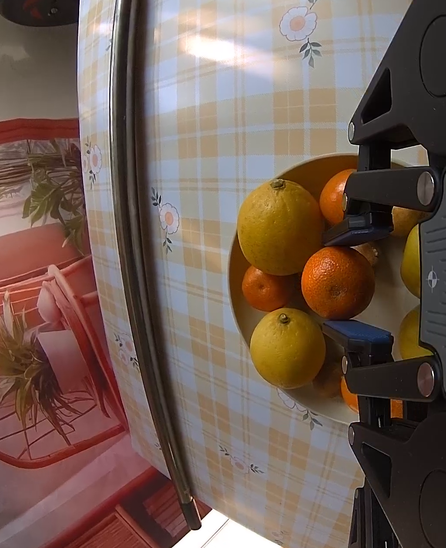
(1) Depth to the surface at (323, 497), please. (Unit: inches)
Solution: 11.7
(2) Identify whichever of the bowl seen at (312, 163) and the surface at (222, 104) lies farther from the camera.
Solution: surface at (222, 104)
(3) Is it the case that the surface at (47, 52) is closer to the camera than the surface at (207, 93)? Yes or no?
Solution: no
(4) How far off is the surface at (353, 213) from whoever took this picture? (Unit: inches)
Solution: 4.0
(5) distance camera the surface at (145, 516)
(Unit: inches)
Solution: 22.6
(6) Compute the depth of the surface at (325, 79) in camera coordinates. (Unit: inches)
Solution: 7.2
